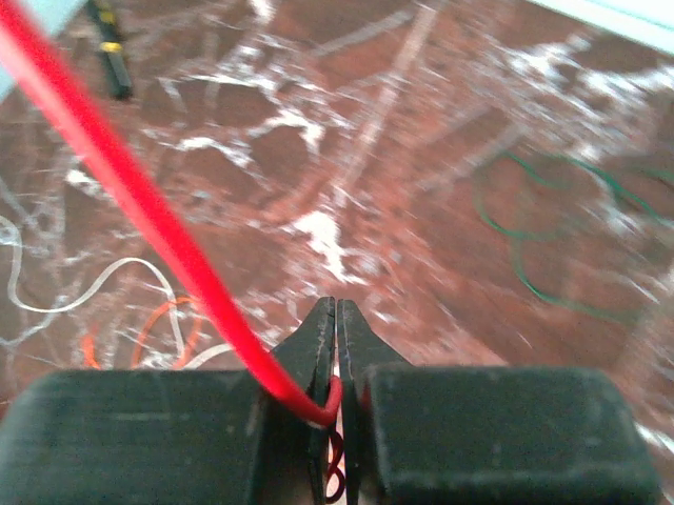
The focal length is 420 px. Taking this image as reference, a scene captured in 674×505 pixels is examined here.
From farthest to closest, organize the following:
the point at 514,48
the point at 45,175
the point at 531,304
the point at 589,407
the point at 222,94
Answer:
the point at 45,175 → the point at 222,94 → the point at 514,48 → the point at 531,304 → the point at 589,407

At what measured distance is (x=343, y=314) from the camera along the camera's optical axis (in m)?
0.12

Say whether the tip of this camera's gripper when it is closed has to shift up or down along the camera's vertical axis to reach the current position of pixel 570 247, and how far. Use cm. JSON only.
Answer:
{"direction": "up", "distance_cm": 2.4}

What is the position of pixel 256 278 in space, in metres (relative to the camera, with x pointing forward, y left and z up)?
(0.386, 0.078, -0.021)

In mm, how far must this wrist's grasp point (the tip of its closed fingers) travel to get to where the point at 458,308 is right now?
214

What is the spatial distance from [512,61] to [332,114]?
0.565 ft

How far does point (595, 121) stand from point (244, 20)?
37.7 cm

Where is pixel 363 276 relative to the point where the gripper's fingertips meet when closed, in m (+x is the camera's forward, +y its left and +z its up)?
(0.212, -0.027, 0.000)

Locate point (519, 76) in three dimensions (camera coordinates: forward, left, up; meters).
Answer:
(0.368, -0.162, 0.161)

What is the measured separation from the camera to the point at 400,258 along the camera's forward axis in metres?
0.36

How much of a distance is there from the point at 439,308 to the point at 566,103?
20.9 cm

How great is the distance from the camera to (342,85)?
41.2 cm

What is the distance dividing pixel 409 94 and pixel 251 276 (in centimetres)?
22.8

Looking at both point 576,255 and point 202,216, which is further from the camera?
point 202,216

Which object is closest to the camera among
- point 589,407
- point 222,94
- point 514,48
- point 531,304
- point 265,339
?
point 589,407

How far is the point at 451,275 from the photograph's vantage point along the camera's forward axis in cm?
34.3

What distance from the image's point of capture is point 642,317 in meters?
0.30

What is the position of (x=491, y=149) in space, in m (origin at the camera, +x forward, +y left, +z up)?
(0.359, -0.132, 0.092)

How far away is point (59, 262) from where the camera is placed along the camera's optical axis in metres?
0.45

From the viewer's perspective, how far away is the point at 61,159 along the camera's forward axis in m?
0.48

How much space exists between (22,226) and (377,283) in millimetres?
421

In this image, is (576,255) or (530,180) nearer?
(576,255)

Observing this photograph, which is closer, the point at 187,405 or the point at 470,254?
the point at 187,405

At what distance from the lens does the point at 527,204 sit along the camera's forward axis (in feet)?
1.12

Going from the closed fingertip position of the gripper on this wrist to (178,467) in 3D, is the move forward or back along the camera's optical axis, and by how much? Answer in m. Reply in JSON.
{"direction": "back", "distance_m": 0.110}

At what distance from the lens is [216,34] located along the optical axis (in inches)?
18.47

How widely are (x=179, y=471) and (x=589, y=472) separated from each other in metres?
0.04
